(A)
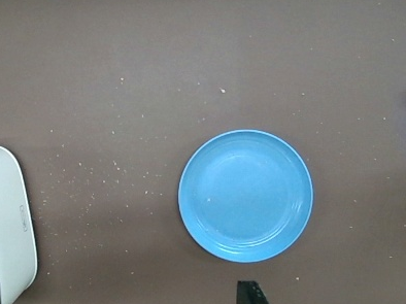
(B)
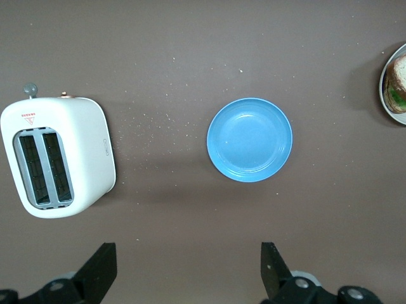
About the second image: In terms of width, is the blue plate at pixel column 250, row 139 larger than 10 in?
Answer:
no
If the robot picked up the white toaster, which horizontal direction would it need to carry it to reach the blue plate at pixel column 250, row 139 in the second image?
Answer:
right
